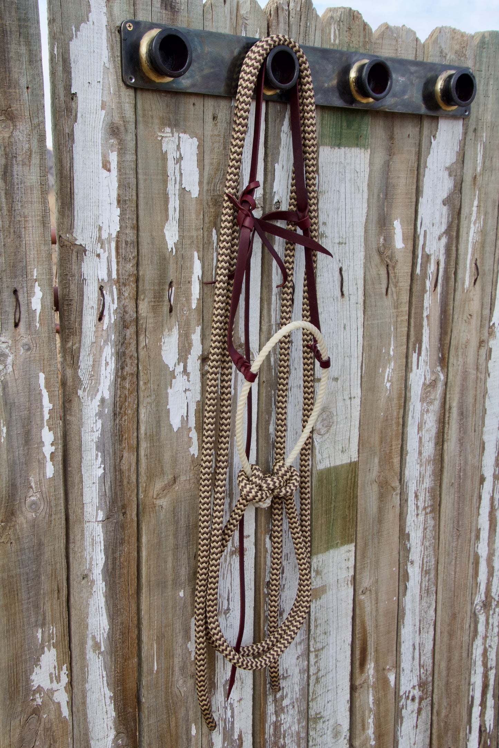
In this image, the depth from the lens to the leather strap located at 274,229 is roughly 1.5 m.
